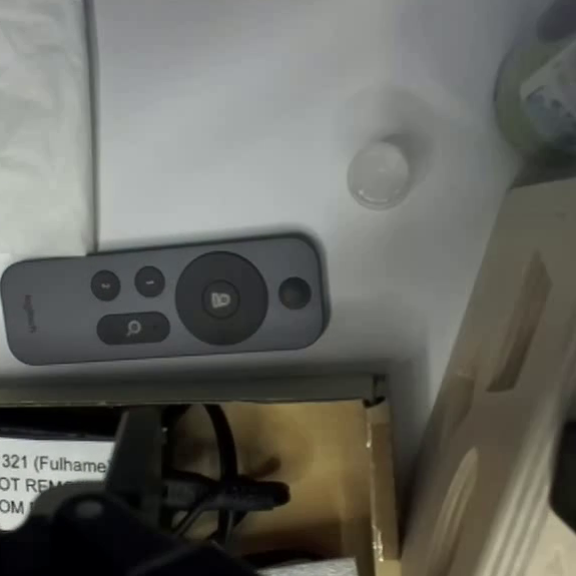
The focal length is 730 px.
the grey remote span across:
0.046 meters
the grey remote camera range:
0.303 meters
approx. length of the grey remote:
0.140 meters
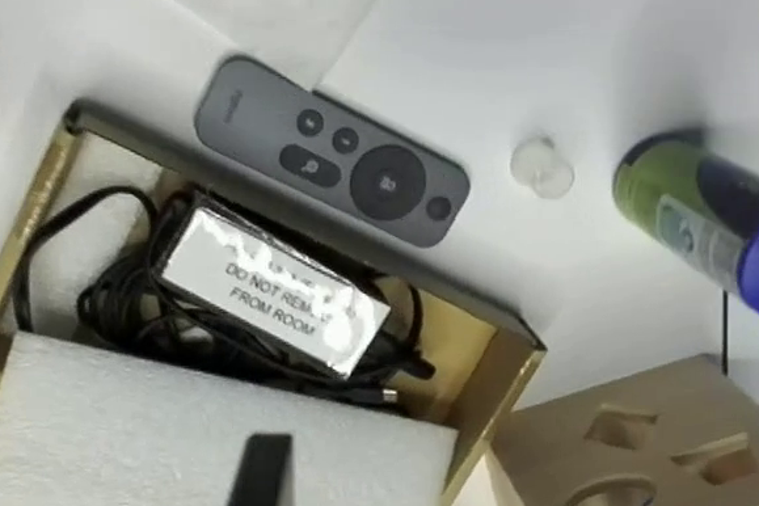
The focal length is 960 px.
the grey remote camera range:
0.463 meters
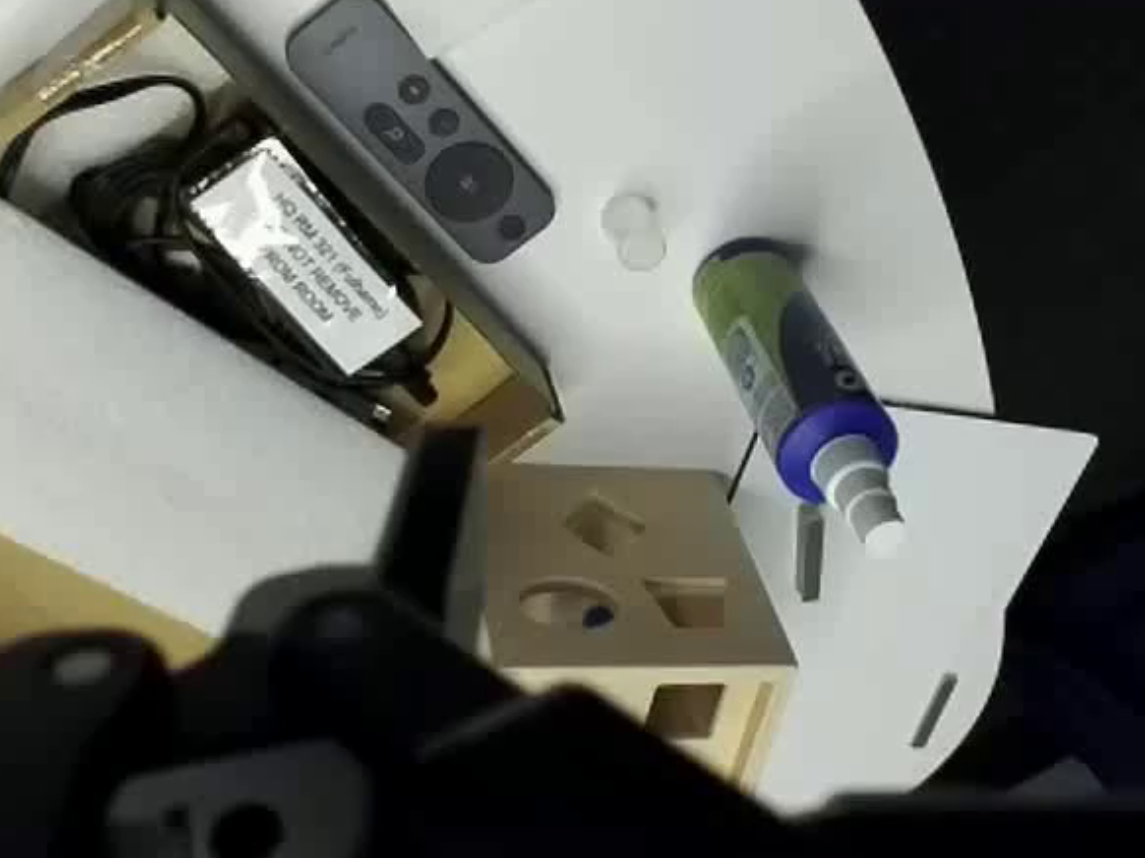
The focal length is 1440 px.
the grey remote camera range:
0.599 meters
